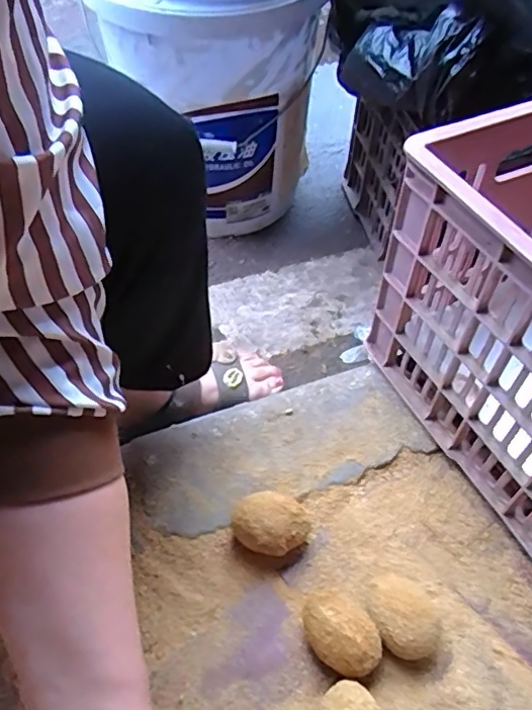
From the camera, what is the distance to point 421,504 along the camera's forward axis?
1.724 feet

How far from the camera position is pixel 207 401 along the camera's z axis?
654 mm

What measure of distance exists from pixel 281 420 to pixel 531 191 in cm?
34.1

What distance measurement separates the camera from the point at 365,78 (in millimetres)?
627

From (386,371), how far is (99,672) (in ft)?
1.347

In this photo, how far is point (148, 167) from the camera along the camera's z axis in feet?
1.066

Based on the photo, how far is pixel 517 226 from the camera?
0.377 m

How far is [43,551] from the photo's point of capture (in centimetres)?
27.6

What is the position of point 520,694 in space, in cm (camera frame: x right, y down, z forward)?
(19.2, 25.6, 42.8)

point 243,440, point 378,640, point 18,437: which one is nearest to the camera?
point 18,437

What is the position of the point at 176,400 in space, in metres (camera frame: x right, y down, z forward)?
(-0.097, 0.049, 0.618)

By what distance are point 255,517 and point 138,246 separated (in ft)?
0.809

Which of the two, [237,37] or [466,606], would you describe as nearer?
[466,606]

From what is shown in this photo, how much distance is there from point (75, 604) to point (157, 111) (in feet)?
0.854

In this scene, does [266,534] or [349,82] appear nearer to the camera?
[266,534]

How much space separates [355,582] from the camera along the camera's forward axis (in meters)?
0.481

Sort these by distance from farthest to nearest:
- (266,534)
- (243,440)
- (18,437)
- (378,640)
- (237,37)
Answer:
1. (237,37)
2. (243,440)
3. (266,534)
4. (378,640)
5. (18,437)

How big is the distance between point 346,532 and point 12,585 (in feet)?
1.005

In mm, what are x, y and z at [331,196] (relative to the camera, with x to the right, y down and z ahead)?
(109, -266, 954)

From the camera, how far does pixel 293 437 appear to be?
1.847ft

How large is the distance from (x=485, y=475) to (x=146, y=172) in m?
0.400

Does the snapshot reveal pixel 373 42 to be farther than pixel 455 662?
Yes

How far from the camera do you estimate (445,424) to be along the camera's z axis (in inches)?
21.78
